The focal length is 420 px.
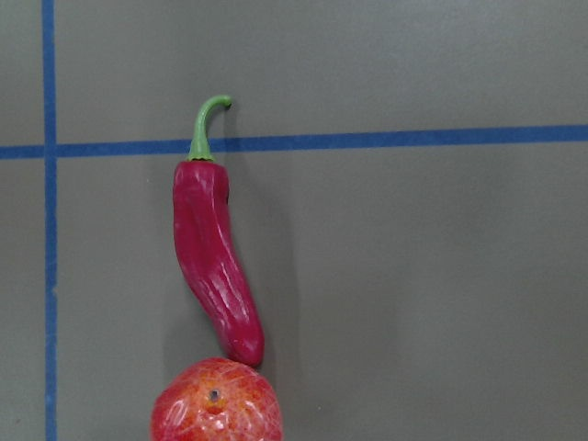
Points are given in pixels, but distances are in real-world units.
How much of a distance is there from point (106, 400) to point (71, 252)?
11.2 cm

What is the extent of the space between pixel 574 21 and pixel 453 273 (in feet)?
0.556

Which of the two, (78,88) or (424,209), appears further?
(78,88)

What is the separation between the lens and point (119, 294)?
0.307 metres

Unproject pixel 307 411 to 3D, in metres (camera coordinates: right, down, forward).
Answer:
(0.009, 0.129, 0.284)

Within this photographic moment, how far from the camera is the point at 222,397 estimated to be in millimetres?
228

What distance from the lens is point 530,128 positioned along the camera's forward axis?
0.259 meters

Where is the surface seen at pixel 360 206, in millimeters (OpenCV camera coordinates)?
(43, -8, 277)

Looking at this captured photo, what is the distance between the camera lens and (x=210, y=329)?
0.969 feet

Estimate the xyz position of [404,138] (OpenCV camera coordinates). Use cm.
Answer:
(7.1, -5.2, 27.2)

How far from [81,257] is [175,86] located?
0.143 meters

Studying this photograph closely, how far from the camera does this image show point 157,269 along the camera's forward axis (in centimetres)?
30.2

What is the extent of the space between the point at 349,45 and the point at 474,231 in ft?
0.475

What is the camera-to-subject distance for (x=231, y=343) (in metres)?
0.266

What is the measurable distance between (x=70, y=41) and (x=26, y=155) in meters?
0.091

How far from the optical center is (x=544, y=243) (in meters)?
0.259

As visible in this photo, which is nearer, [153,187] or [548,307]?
[548,307]

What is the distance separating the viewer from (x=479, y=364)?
26.5 centimetres

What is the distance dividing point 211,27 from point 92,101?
0.338ft

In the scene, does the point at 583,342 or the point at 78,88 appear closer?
the point at 583,342

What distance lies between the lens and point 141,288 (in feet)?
0.998
